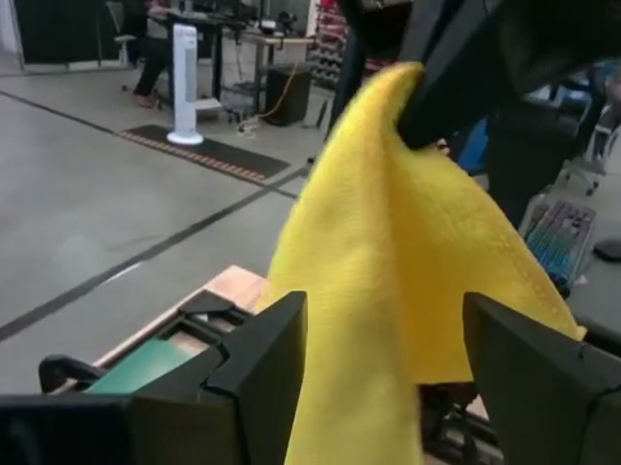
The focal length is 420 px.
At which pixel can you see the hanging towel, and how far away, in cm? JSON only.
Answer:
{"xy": [382, 258], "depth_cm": 10.8}

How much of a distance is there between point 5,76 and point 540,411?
17.973 ft

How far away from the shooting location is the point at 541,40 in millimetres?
108

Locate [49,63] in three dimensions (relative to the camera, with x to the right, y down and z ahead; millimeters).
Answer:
(-2650, -1726, 4507)

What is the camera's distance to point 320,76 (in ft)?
14.178

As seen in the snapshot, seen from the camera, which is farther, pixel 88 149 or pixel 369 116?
pixel 88 149

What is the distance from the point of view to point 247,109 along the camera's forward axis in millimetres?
4304

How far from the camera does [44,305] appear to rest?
1.841m

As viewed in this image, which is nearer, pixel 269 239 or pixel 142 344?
pixel 142 344

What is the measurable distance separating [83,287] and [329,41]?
3.273 m

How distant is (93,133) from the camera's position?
349.4 cm

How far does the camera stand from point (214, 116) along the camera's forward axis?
13.641 feet

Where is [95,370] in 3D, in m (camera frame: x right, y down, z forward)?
(-0.252, 0.162, 0.511)

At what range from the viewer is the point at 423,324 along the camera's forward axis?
0.396 ft

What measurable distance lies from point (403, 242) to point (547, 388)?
0.184 feet

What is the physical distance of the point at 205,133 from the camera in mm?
3853

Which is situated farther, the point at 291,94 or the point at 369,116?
the point at 291,94

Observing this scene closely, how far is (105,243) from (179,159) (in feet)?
3.961
